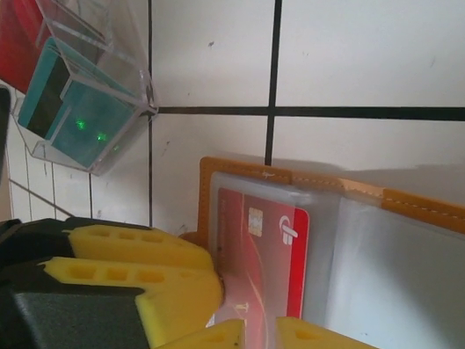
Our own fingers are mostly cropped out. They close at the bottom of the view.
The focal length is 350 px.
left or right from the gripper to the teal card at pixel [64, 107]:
left
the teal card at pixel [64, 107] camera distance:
21.0 cm
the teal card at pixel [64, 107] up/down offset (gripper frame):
up: 3.3 cm
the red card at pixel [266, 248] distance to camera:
13.7 cm
